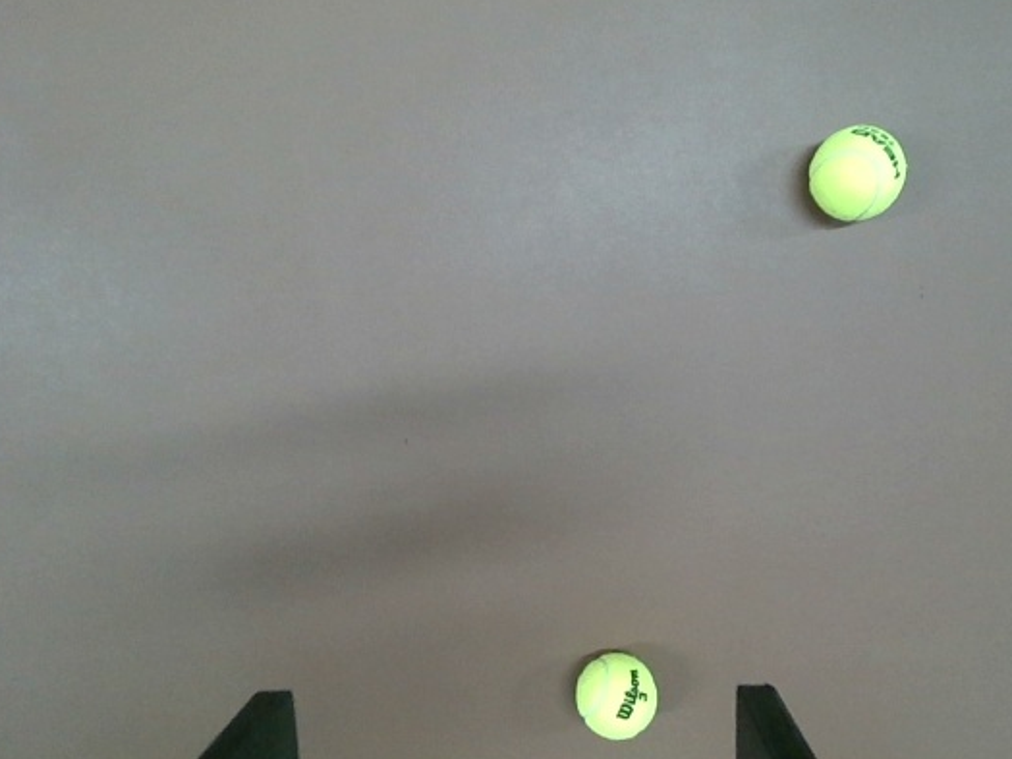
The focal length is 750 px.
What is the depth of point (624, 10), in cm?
54.6
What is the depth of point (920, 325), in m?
0.600
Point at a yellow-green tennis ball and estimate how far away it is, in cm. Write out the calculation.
Location: (860, 161)
Edges: (825, 140), (889, 204)
Size in the image = sqrt((889 - 825)^2 + (204 - 140)^2) = 91 px
True size ≈ 6.5 cm
Distance = focal length * true size / size in the image = 750 * 6.5 / 91 = 53.6 cm
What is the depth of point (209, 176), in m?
0.563
